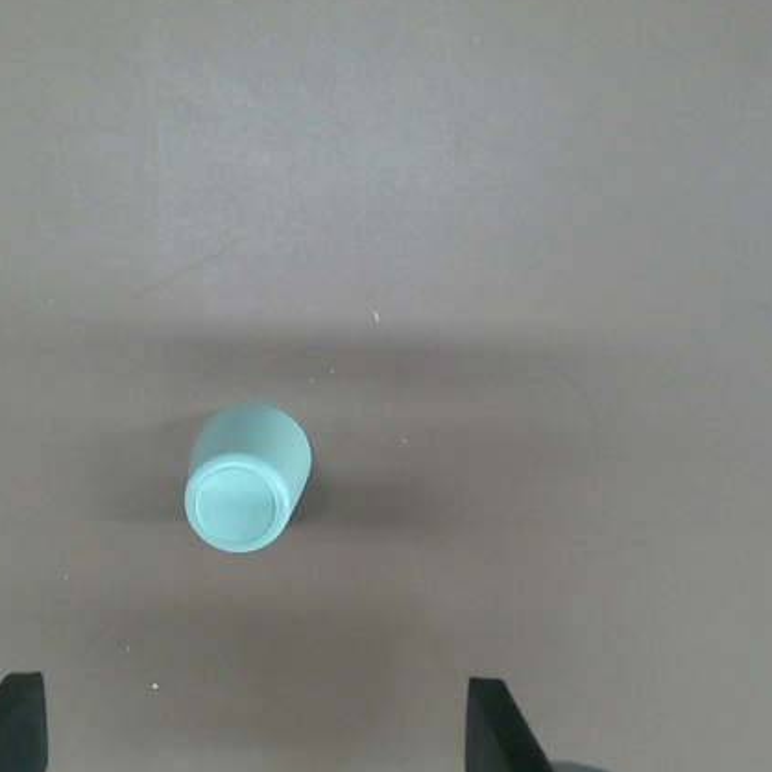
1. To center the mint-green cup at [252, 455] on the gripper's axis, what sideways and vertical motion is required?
Slide 18 millimeters to the left and 24 millimeters up.
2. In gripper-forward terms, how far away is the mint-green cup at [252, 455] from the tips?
Roughly 219 millimeters ahead of the tips.
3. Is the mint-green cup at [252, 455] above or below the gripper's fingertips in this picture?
The mint-green cup at [252, 455] appears above the gripper's fingertips in the picture.
